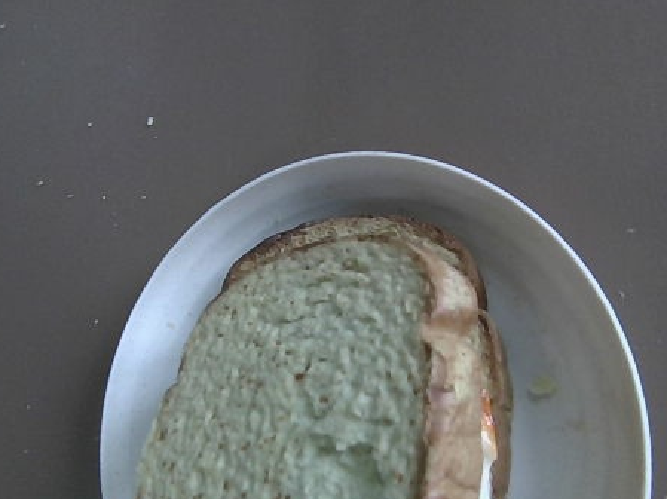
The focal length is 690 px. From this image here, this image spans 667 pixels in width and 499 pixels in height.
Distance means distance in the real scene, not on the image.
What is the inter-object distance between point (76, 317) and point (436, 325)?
0.232m

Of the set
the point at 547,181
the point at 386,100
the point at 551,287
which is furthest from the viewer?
the point at 386,100

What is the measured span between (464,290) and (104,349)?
214mm

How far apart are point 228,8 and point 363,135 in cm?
10.5

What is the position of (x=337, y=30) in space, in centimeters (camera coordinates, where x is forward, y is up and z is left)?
(30.4, 9.5, -0.2)

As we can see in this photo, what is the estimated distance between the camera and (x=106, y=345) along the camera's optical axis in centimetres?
32.2

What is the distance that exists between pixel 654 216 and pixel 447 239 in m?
0.068

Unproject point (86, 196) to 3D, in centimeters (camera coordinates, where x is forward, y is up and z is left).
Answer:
(34.9, 2.6, 12.4)

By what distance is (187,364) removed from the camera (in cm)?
19.6

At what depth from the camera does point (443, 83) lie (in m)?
0.275

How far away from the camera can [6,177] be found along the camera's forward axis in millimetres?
379

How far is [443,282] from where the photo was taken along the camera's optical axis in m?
0.161

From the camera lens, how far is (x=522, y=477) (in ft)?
0.739

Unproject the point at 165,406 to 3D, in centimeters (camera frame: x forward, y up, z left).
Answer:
(19.4, -4.5, 4.8)

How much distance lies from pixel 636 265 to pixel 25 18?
1.168 feet

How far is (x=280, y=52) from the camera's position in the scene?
1.034ft

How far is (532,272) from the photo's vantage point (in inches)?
8.97

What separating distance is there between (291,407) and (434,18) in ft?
0.606

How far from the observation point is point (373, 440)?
0.151m

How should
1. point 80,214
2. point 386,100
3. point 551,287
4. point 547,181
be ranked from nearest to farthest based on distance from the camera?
point 551,287
point 547,181
point 386,100
point 80,214

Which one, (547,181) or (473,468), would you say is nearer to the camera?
(473,468)

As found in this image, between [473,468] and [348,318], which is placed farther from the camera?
[348,318]

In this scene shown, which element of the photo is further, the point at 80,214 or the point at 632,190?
the point at 80,214
